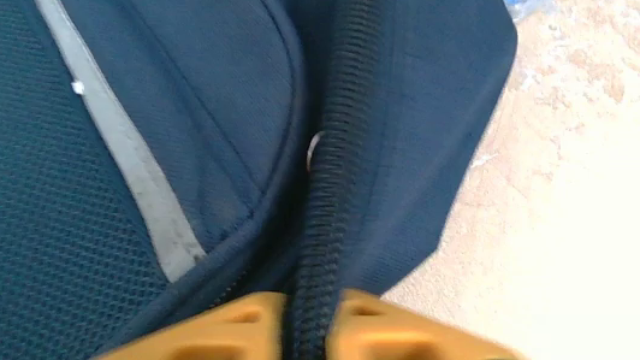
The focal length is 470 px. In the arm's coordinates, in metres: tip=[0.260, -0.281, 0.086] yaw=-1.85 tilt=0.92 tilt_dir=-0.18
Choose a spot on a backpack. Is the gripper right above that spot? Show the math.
Backpack: at (211, 74)
Spot straight below the gripper: (306, 315)
Gap right in the picture ≈ -0.026 m
Gap up in the picture ≈ 0.063 m
Picture right, in the arm's axes = (cos(yaw), sin(yaw)) = (cos(-1.85), sin(-1.85)) = (-0.276, -0.961)
Picture up, in the arm's axes = (-sin(yaw), cos(yaw)) = (0.961, -0.276)
Move = gap right * picture right + gap up * picture up = -0.026 * (-0.276, -0.961) + 0.063 * (0.961, -0.276) = (0.068, 0.008) m
Target = tip + move = (0.260, -0.281) + (0.068, 0.008) = (0.328, -0.273) m
Length of the move = sqrt(0.068^2 + 0.008^2) = 0.068 m
Lined up (within 0.02 m)? 0.068 >= 0.02, so no
